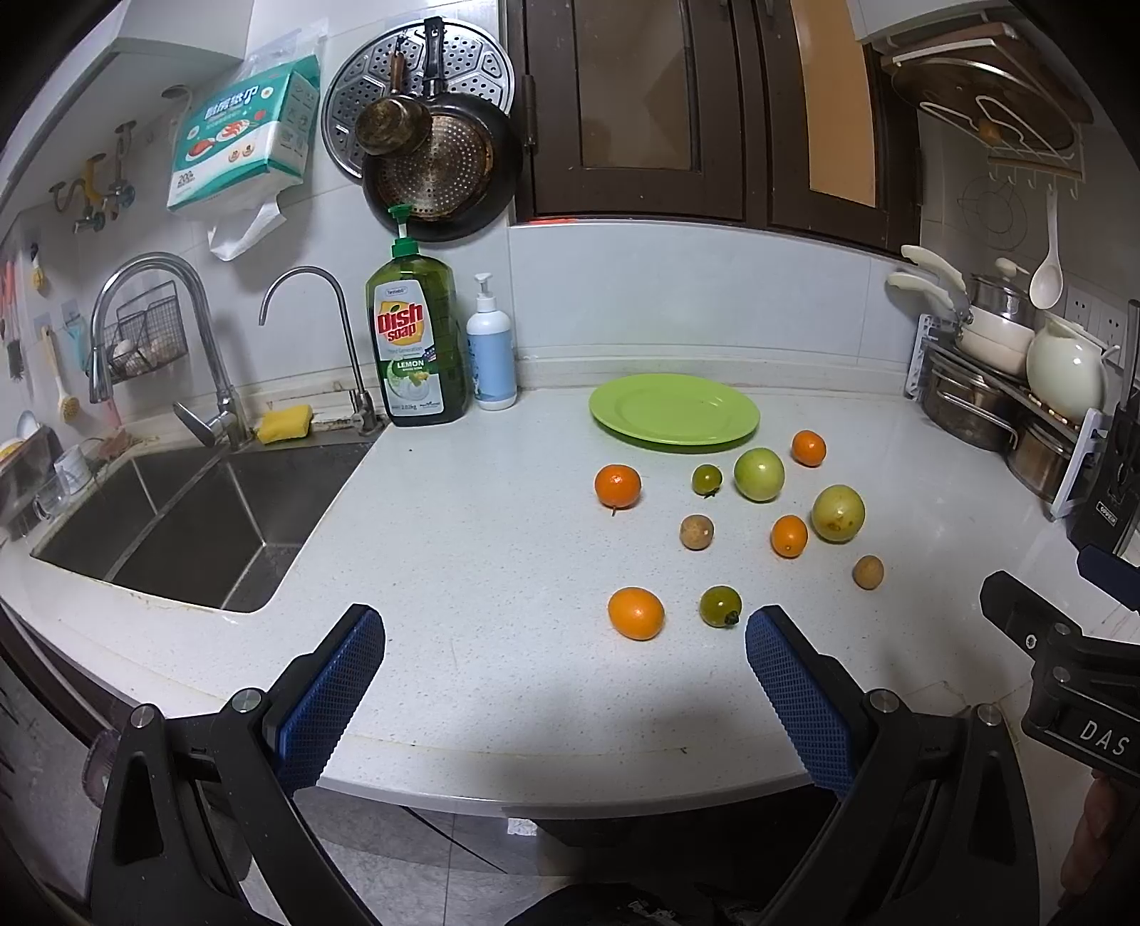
Prompt: Suppose the photo is turned upside down. Does the orange fruit seen at <635, 609> end up nearer the top than the green dish soap bottle seen at <417, 339>? Return JSON.
Response: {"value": "yes"}

Prompt: Suppose a detector swapped the horizontal pixel positions of the green dish soap bottle seen at <417, 339> and the orange fruit seen at <635, 609>, with x growing rightward. Would the x-value it gives the orange fruit seen at <635, 609> be too small or too large? Return JSON.
Response: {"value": "too small"}

Prompt: If you convert top-origin pixel y to y-up coordinates using y' = height - y, which has the larger y', the orange fruit seen at <635, 609> or the green dish soap bottle seen at <417, 339>? Return JSON.
Response: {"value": "the green dish soap bottle"}

Prompt: When rendering a z-buffer whose values increase with distance from the camera, which has the larger value, the orange fruit seen at <635, 609> or the green dish soap bottle seen at <417, 339>? Return JSON.
Response: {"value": "the green dish soap bottle"}

Prompt: In the camera view, does sliding the green dish soap bottle seen at <417, 339> toward the orange fruit seen at <635, 609> mean moving it left or right? Return JSON.
Response: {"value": "right"}

